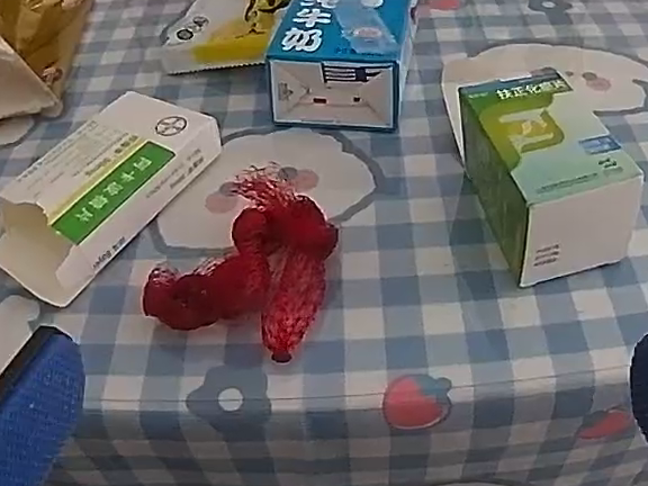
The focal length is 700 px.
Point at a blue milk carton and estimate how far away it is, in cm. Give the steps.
Pixel: (342, 56)
Endpoints: (269, 40), (410, 52)
Size in pixels = √((410 - 269)² + (52 - 40)²) = 142 px
Real size ≈ 6.9 cm
Distance = focal length · real size / size in pixels = 700 · 6.9 / 142 = 34.0 cm
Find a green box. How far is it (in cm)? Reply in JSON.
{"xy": [545, 174], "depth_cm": 24.4}
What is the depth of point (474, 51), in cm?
39.8
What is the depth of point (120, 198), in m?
0.280
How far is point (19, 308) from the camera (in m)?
0.261
